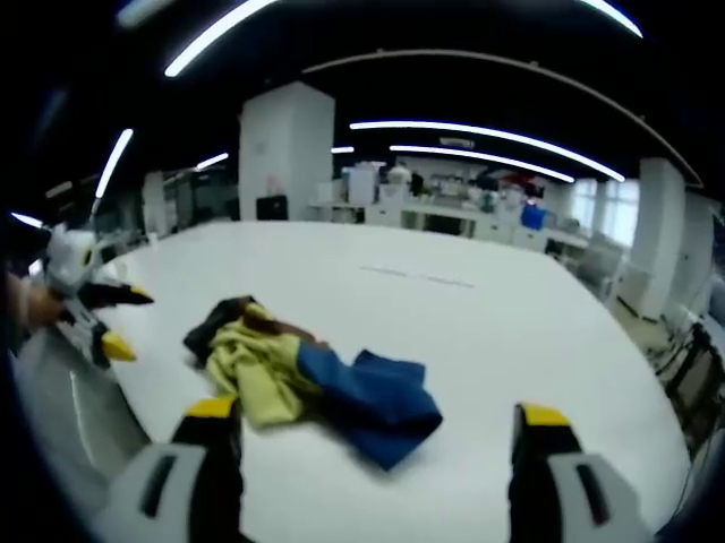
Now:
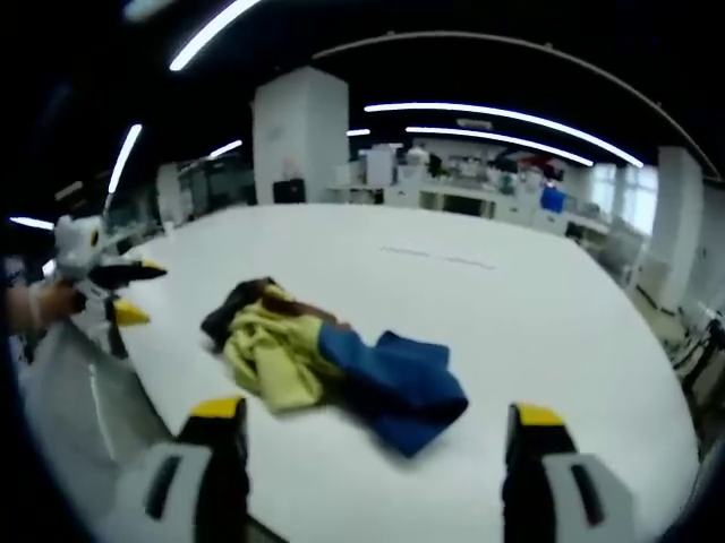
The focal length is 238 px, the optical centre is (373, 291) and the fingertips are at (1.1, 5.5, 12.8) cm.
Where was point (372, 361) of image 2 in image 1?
[350, 379]
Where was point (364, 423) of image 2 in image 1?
[342, 439]
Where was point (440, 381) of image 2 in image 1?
[415, 398]
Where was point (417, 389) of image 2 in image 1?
[393, 406]
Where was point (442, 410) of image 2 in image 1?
[417, 425]
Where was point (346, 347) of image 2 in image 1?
[324, 365]
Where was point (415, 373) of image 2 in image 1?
[391, 391]
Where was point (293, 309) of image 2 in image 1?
[274, 328]
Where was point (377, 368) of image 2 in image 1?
[354, 385]
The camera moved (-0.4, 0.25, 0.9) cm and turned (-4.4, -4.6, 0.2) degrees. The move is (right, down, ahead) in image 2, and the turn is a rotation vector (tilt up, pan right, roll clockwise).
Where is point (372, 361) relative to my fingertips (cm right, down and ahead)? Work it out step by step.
In image 1: (350, 379)
Lens distortion: small
Without the rotation = (350, 379) rotated by (4.4, 4.6, -0.2) degrees = (370, 358)
Parallax in y = 358 − 361 = -3 px, too small to triangulate
Depth by eye ≈ 20.1 cm
Right of the camera ≈ 0.0 cm
Down from the camera ≈ 6.1 cm
From the fingertips = (right, down, depth) − fingertips = (0.0, 6.1, 20.1) − (1.1, 5.5, 12.8) = (-1.1, 0.6, 7.3) cm
Between the fingers? no
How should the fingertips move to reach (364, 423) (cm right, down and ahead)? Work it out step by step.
In image 1: (342, 439)
Lens distortion: too large to triangulate
Depth by eye ≈ 19.0 cm
Right of the camera ≈ -0.8 cm
Down from the camera ≈ 11.9 cm
From the fingertips = (right, down, depth) − fingertips = (-0.8, 11.9, 19.0) − (1.1, 5.5, 12.8) = (-1.9, 6.4, 6.2) cm
Between the fingers? no
